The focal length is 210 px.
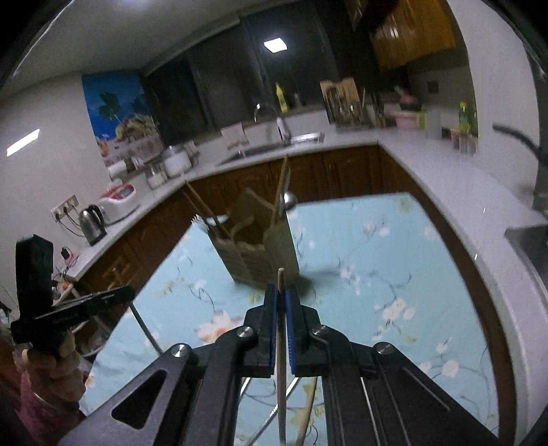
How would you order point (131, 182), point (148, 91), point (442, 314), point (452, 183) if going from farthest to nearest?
point (148, 91) → point (131, 182) → point (452, 183) → point (442, 314)

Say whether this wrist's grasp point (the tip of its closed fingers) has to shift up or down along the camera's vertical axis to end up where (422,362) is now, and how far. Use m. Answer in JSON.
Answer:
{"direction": "down", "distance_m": 0.137}

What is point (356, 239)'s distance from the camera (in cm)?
46.2

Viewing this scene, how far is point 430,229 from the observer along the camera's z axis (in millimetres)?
408

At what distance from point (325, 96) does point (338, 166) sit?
0.602 m

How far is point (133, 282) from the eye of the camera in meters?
1.016

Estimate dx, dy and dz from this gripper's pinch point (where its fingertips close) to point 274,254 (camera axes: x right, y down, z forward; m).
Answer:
(-0.008, -0.006, 0.214)

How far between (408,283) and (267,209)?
0.941 ft

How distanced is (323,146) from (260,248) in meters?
1.053

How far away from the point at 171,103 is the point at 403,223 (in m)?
2.511

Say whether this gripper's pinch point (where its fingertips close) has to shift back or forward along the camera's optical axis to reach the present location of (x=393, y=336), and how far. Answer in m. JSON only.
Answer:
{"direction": "forward", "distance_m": 0.124}

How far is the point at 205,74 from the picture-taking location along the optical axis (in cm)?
160.9

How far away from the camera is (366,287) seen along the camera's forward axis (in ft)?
1.135

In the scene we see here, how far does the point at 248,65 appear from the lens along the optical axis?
4.928ft

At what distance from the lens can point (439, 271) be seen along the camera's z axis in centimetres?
31.0

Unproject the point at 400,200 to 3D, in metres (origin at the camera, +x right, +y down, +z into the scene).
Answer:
(0.358, -0.104, 0.543)

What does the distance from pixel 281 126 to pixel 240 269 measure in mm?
1472

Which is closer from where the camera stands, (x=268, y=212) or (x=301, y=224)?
(x=268, y=212)

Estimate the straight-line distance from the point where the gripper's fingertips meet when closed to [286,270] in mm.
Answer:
251

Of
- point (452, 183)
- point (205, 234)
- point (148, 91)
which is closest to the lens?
point (452, 183)

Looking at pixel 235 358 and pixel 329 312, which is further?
pixel 329 312

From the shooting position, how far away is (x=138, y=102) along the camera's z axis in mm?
1626

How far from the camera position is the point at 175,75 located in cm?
162.5

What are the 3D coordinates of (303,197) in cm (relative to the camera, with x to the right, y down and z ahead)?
(16.9, -25.8, 140.9)

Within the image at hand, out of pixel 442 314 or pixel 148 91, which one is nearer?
pixel 442 314

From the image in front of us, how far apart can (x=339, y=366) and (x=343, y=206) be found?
0.583 m

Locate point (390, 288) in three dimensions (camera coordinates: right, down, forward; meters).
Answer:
(0.197, 0.092, 0.325)
